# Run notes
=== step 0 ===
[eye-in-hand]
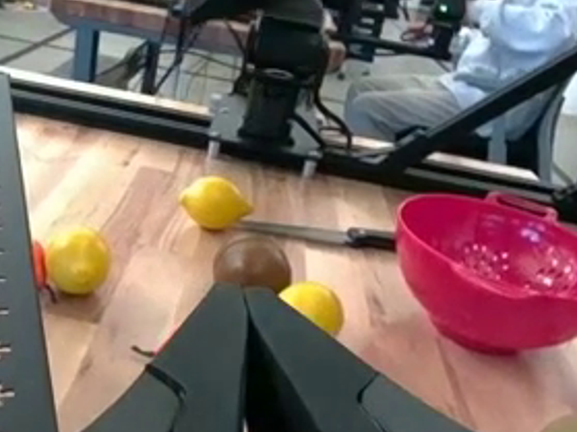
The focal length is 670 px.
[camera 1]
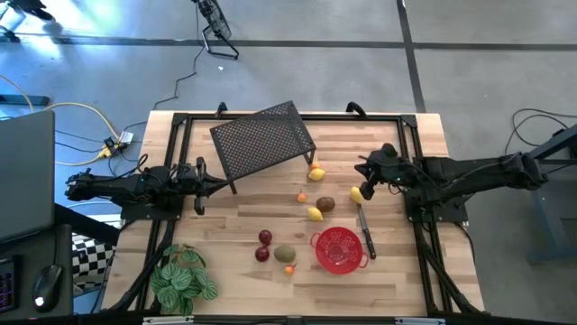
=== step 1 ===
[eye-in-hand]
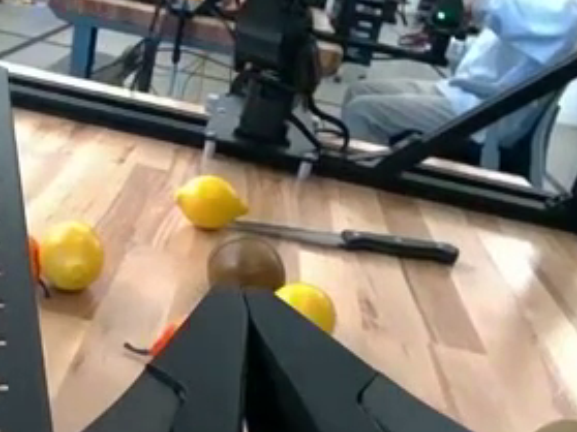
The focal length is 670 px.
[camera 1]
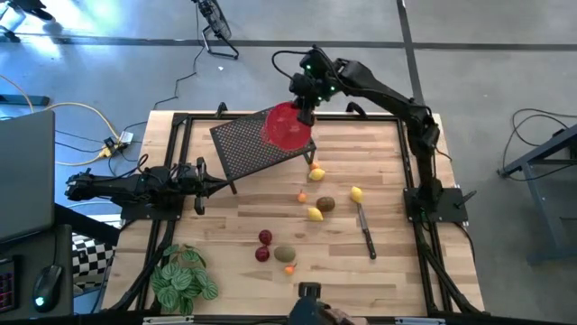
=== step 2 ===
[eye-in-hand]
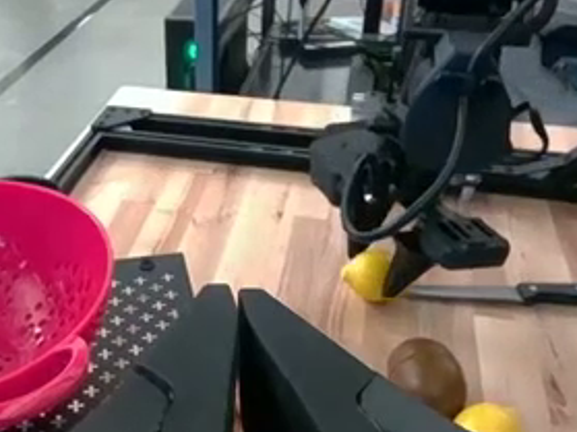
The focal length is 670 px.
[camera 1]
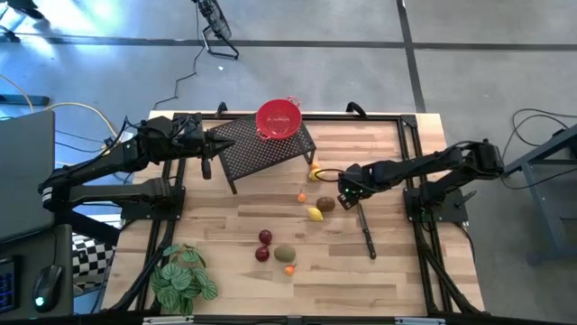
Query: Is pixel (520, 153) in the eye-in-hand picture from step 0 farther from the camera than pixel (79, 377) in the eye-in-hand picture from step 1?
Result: Yes.
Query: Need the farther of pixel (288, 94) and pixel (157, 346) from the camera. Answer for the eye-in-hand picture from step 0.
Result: pixel (288, 94)
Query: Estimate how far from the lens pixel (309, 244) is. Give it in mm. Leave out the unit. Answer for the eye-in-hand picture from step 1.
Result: 593
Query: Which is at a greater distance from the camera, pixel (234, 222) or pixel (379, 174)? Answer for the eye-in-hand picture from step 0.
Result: pixel (379, 174)
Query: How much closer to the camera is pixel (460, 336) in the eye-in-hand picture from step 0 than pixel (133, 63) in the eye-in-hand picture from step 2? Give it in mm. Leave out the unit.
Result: 2880
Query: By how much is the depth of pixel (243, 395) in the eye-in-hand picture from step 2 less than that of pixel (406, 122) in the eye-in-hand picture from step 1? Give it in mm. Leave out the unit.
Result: 2230
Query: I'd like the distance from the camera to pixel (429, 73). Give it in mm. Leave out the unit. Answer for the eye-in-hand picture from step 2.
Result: 438
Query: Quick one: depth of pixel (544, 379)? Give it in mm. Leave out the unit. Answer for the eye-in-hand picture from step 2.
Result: 547
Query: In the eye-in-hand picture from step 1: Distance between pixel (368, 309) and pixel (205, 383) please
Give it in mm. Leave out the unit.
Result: 449
